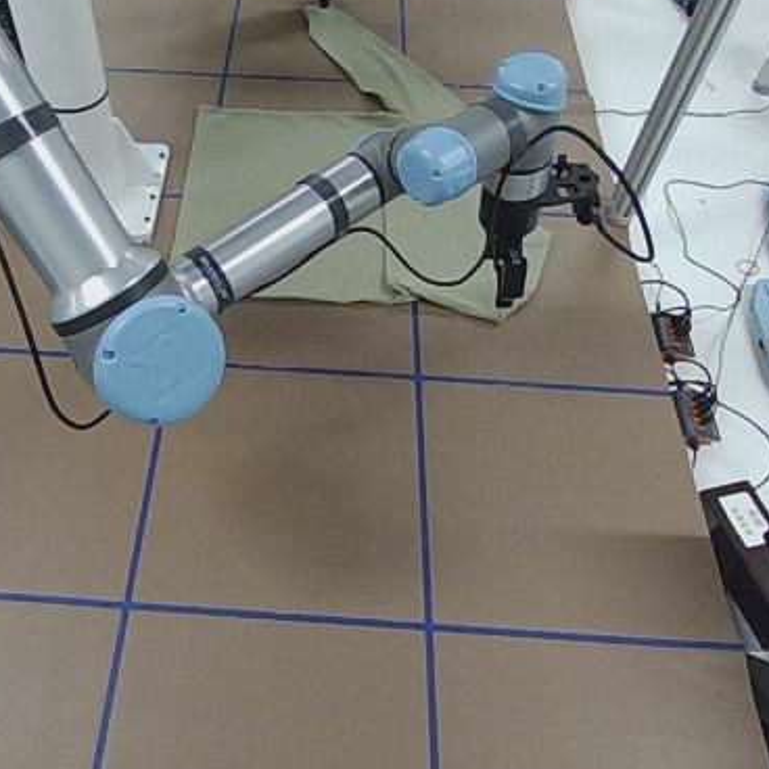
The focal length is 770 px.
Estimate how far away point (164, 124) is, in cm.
162.1
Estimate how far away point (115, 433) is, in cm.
117.9
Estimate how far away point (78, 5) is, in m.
1.158
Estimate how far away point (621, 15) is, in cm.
206.0
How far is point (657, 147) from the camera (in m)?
1.292
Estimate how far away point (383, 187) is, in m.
0.894
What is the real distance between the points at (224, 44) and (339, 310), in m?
0.844
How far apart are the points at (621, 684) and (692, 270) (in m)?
0.907
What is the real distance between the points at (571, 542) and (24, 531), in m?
0.769
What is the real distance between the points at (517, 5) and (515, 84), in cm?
132.6
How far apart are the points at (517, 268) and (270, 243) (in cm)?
31.7
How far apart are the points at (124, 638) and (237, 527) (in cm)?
21.1
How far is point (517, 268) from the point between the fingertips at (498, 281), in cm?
11.6
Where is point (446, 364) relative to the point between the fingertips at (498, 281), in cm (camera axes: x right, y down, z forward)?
-2.9, 10.9, 19.4
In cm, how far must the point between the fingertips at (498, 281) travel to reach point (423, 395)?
23.7
